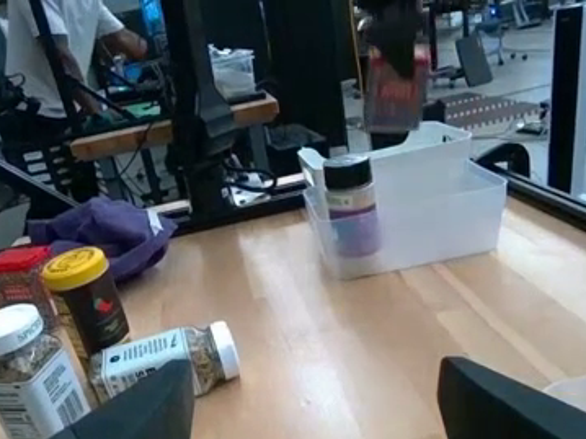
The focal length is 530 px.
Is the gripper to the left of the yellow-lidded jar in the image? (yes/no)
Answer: no
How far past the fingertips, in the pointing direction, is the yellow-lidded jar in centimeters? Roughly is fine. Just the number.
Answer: 28
